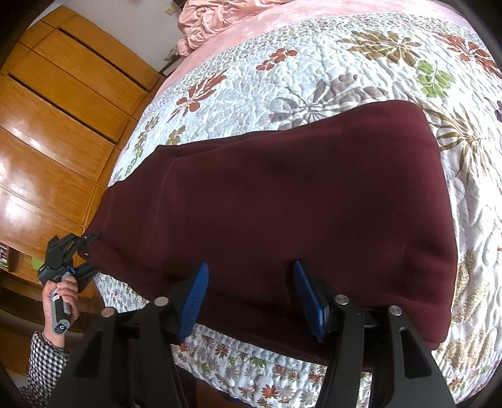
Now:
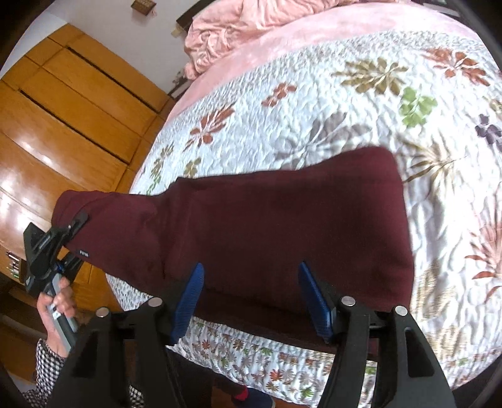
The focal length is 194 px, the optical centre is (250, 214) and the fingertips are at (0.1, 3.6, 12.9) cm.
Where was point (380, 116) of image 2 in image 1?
[395, 82]
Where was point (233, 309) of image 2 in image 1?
[216, 307]
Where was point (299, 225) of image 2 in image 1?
[307, 196]
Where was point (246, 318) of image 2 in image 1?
[232, 319]
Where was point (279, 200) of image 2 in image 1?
[280, 163]
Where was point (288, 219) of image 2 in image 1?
[290, 188]
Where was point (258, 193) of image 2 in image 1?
[253, 155]
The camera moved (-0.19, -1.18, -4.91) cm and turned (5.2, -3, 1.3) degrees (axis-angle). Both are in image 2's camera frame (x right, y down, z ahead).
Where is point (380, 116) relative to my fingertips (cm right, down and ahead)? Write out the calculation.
Same point in image 1: (395, 82)
Lens distortion: too large to triangulate
Depth by eye ≈ 17.9 cm
Right of the camera ≈ 16.2 cm
Down from the camera ≈ -12.3 cm
From the fingertips = (right, down, depth) - fingertips = (16.2, -12.3, 17.9) - (0.1, 3.6, 12.9) = (16.1, -15.9, 5.0) cm
Would the fingertips close on that exact spot? no
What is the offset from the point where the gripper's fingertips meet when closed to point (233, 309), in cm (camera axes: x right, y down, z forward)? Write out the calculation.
Same point in image 1: (216, 307)
Lens distortion: too large to triangulate
Depth by eye ≈ 17.1 cm
Right of the camera ≈ -1.7 cm
Down from the camera ≈ 9.2 cm
From the fingertips = (right, down, depth) - fingertips = (-1.7, 9.2, 17.1) - (0.1, 3.6, 12.9) = (-1.8, 5.6, 4.2) cm
Would the fingertips close on that exact spot? no
